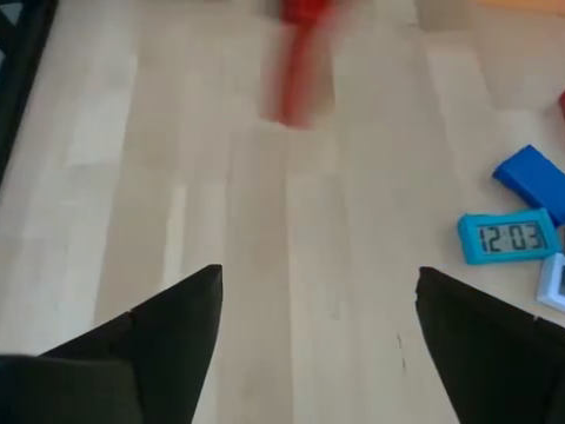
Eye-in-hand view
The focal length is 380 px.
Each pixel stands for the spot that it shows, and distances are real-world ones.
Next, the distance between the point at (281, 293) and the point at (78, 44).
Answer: My estimate is 32.9 centimetres.
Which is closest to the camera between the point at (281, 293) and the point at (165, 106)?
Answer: the point at (281, 293)
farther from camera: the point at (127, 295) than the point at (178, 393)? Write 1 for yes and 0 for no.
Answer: 1
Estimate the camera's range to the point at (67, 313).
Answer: Close to 27.2 centimetres.
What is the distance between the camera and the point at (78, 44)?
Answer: Its depth is about 38.6 centimetres.
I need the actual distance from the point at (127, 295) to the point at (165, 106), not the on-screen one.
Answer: Approximately 17.3 centimetres.
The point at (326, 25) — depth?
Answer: About 38.7 centimetres.
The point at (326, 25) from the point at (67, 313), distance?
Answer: Best guess: 35.0 centimetres.
